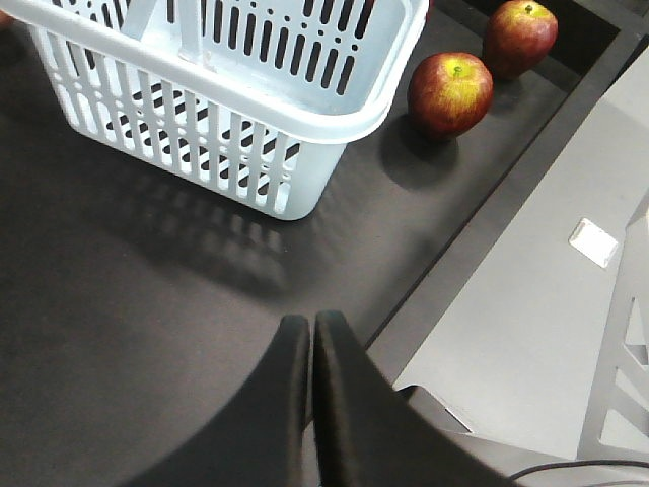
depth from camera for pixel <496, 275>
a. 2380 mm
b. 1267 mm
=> b
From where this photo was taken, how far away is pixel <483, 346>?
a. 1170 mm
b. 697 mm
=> a
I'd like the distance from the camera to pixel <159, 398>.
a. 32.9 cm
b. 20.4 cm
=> a
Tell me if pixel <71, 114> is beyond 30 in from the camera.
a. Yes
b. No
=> b
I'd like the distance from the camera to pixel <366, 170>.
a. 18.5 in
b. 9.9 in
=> a
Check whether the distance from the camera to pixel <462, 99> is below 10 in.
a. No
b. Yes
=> a
